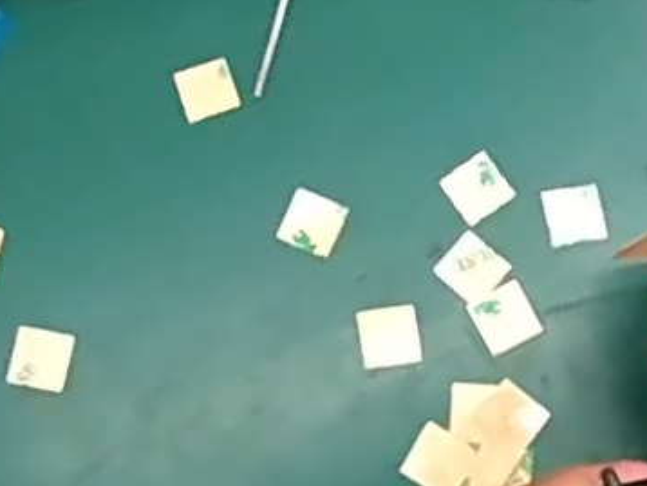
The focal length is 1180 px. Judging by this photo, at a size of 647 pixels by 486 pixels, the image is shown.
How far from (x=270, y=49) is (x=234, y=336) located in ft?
0.266

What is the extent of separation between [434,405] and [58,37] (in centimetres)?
14.6

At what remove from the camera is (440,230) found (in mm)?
322

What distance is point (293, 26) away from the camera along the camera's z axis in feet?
1.089

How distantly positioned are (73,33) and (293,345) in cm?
10.9

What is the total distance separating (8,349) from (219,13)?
110 mm

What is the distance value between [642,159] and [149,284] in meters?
0.139

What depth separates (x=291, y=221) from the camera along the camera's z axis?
0.323 meters

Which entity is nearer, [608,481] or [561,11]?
[608,481]

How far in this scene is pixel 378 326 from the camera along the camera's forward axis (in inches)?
12.49

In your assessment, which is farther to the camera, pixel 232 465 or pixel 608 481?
pixel 232 465

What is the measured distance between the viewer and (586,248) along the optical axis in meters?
0.319

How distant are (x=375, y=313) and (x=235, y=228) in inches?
1.75

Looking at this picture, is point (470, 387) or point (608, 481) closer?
point (608, 481)

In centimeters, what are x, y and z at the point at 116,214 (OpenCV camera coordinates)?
(-5.7, -0.8, 32.5)

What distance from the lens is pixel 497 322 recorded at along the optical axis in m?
0.316

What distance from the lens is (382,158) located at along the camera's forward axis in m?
0.325

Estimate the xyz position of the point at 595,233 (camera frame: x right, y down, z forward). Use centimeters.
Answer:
(7.3, -0.3, 31.8)

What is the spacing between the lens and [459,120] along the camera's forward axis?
0.326 metres

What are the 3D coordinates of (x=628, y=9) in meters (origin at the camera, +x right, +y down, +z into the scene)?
(0.085, -0.065, 0.328)

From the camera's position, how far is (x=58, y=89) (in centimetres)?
33.1
